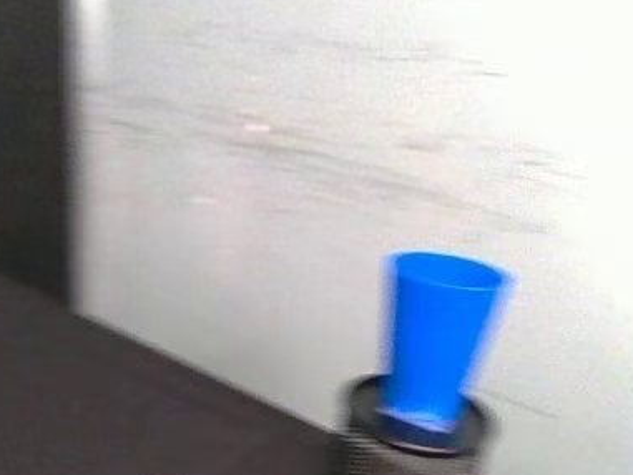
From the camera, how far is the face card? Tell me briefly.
I don't see any face card in this image.
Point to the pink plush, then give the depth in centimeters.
I can't see the pink plush here.
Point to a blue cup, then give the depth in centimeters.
(446, 331), 33.7cm
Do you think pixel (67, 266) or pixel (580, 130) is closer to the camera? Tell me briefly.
The closer one is pixel (580, 130).
